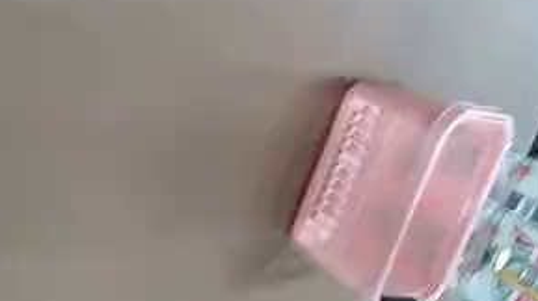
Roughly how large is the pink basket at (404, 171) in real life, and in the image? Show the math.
Actual span ~ 23.8 cm
Edges: (354, 289), (433, 104)
Apparent span = sqrt((433 - 354)**2 + (289 - 104)**2) = 201 px
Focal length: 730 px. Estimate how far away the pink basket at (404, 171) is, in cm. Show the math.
Distance from the camera = focal length * actual span / apparent span = 730 * 23.8 / 201 = 86.4 cm
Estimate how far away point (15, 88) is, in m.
0.576
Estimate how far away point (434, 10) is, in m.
0.982
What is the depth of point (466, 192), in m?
0.937
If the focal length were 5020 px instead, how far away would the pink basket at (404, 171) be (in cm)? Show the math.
Distance from the camera = focal length * actual span / apparent span = 5020 * 23.8 / 201 = 594.4 cm
